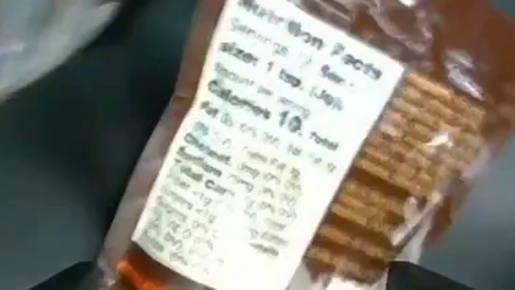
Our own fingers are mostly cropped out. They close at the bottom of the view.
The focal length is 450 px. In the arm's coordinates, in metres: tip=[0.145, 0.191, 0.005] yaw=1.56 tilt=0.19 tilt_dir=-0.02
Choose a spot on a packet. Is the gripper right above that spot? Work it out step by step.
Packet: at (364, 80)
Where the gripper would land: (253, 286)
Error right in the image ~ 0.019 m
Error up in the image ~ 0.049 m
Image right, in the arm's axes = (cos(yaw), sin(yaw)) = (cos(1.56), sin(1.56)) = (0.011, 1.000)
Image up, in the arm's axes = (-sin(yaw), cos(yaw)) = (-1.000, 0.011)
Move = error right * image right + error up * image up = 0.019 * (0.011, 1.000) + 0.049 * (-1.000, 0.011) = (-0.049, 0.020) m
New position = tip + move = (0.145, 0.191) + (-0.049, 0.020) = (0.096, 0.211) m
Distance to move = sqrt((-0.049)**2 + 0.020**2) = 0.053 m
Lined up (within 0.02 m)? 0.053 >= 0.02, so no
